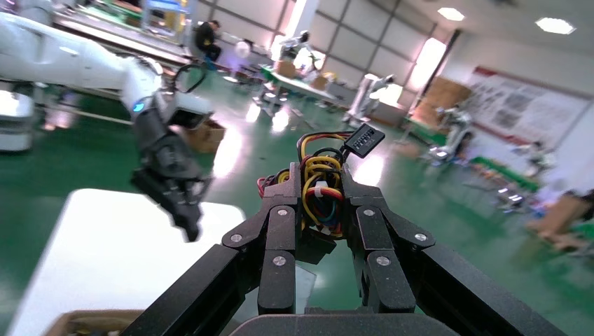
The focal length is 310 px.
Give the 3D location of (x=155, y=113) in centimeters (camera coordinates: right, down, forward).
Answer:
(-20.6, -8.4, 43.7)

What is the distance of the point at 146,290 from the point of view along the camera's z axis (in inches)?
28.57

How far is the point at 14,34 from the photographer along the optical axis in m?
0.428

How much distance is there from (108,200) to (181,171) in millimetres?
711

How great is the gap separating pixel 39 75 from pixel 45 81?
15mm

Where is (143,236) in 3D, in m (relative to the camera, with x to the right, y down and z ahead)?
(-0.443, 0.187, 0.867)

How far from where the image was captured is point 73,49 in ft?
1.517

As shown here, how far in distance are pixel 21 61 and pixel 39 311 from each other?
0.495 m

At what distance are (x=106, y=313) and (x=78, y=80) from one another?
1.167 feet

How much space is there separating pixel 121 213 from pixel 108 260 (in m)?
0.190

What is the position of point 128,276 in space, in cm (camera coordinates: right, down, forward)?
(-41.7, 25.8, 74.0)

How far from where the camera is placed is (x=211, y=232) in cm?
100.6

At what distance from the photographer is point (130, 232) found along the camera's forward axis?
0.863 m

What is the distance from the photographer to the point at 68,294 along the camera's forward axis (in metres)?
0.657

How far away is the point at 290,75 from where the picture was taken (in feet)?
9.946

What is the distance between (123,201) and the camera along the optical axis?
0.965 metres

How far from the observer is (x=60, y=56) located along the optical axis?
1.491 ft
